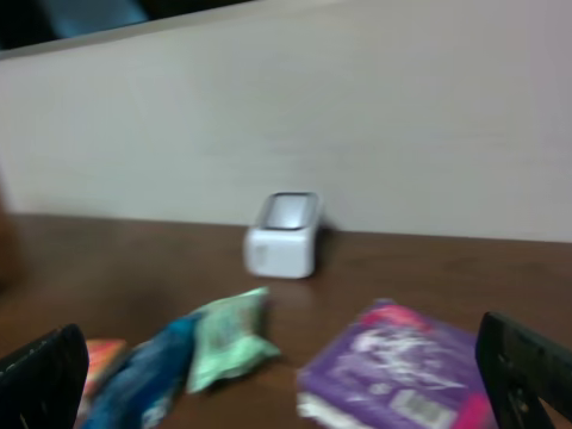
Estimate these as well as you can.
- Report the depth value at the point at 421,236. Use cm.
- Roughly 60.6 cm.
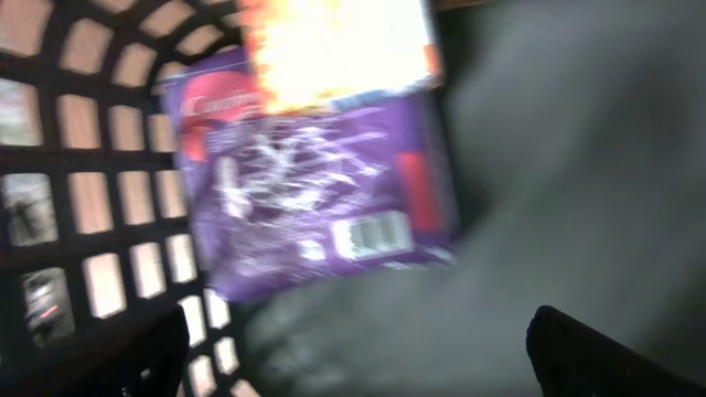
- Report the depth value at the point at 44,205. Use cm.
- Roughly 13.0 cm.
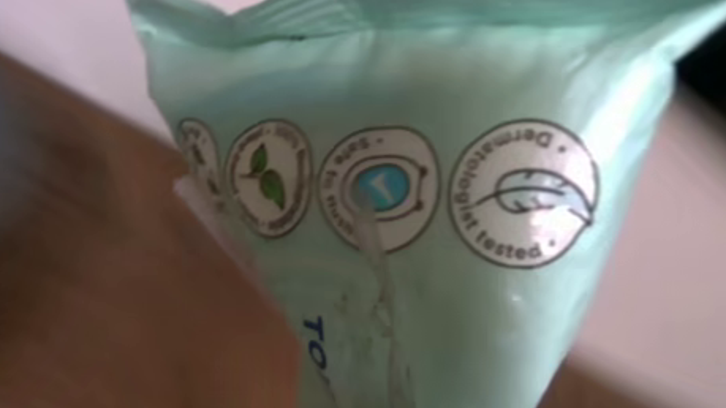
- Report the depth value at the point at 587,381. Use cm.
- Roughly 73.2 cm.
